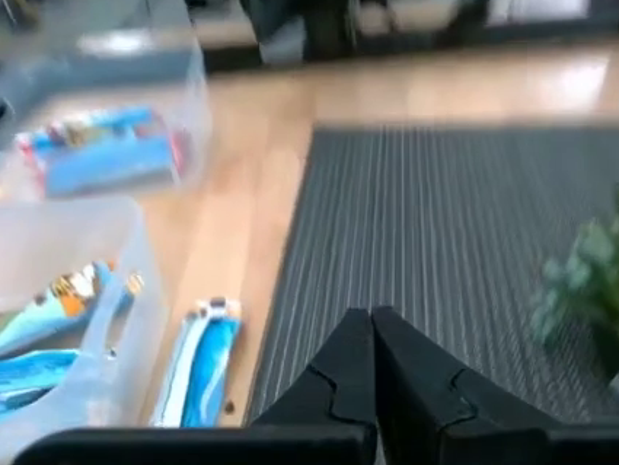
Ranking pixel 324,236 and pixel 108,83 by depth, the farther comes out as pixel 108,83.
From the look of it, pixel 105,188 is seventeen inches from the camera.
Between pixel 484,159 and pixel 140,370, the lens is nearest to pixel 140,370.
The picture puts pixel 334,92 at a depth of twenty-one inches.
Looking through the camera, pixel 280,182 is about seventeen inches away.
In the real scene, pixel 334,92 and pixel 108,83 are separated by eleven inches, point to point.
